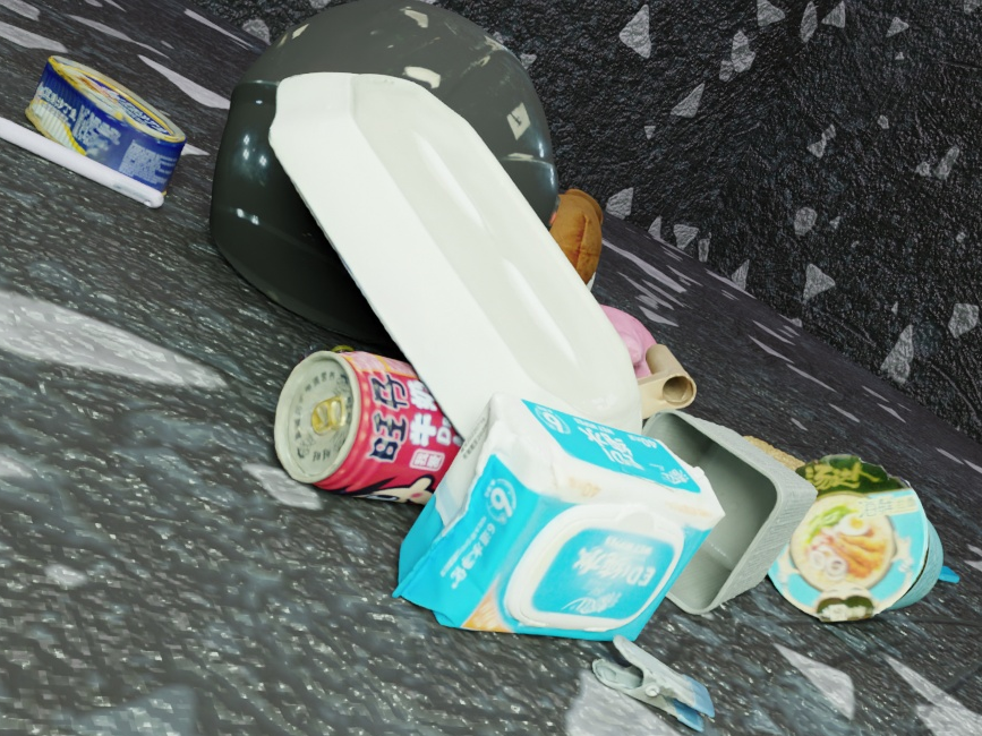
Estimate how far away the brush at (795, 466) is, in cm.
93.2
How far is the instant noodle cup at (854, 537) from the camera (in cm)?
72.3
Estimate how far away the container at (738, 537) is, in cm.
62.6
